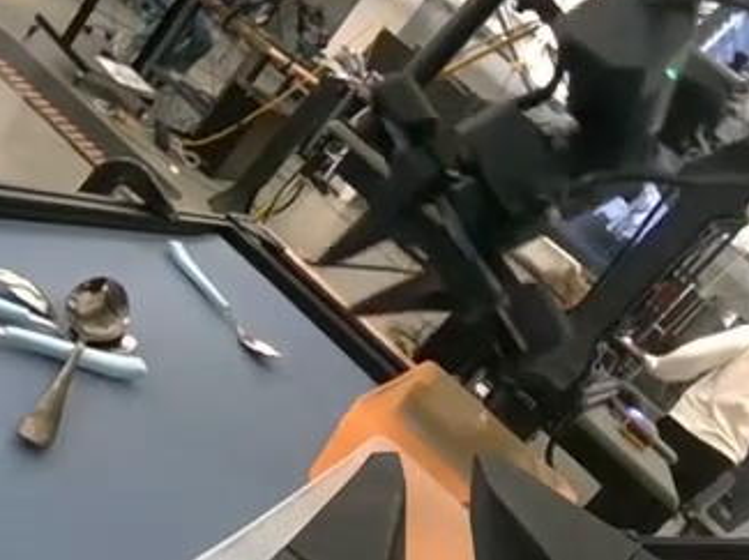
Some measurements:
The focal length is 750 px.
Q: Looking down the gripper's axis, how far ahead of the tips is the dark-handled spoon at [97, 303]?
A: About 14.0 inches.
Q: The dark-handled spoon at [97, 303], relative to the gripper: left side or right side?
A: Going by the photo, left.
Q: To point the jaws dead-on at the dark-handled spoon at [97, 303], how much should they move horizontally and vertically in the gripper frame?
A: Go 7.3 inches to the left and 2.9 inches down.
